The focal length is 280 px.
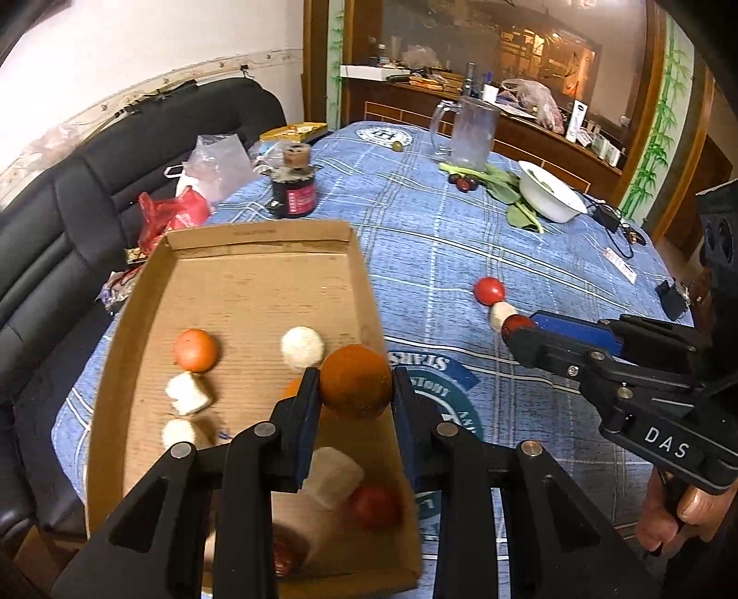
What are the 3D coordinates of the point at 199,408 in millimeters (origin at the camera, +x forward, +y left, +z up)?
(161, 105, -71)

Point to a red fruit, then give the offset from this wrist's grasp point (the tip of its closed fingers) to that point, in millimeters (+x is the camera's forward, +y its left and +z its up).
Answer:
[375, 506], offset (-1, -11, -80)

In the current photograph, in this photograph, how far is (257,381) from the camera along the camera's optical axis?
197 mm

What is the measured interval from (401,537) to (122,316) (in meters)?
0.26

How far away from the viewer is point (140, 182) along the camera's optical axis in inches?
27.69

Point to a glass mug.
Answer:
(471,134)

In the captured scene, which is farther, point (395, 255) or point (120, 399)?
point (395, 255)

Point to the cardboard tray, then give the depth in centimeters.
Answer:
(258, 240), 27.5 centimeters

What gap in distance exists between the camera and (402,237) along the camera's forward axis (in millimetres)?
320

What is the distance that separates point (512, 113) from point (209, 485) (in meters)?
1.10

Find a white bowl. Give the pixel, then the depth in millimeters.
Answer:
(551, 198), 353 millimeters

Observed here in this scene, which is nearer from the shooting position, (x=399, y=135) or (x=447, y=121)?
(x=399, y=135)

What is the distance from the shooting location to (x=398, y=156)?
1.592ft

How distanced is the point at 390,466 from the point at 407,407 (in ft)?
0.34

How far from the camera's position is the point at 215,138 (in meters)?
0.69

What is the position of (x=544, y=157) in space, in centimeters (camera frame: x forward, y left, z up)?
(73.8, -66.4, 50.6)

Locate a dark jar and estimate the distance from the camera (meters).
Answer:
[294,194], 0.320 meters

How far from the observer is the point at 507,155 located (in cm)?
81.5

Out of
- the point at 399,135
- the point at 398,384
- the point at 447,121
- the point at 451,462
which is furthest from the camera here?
the point at 447,121

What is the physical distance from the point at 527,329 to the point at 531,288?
0.21 meters

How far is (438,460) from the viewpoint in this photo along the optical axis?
0.227 feet

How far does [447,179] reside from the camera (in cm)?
44.9
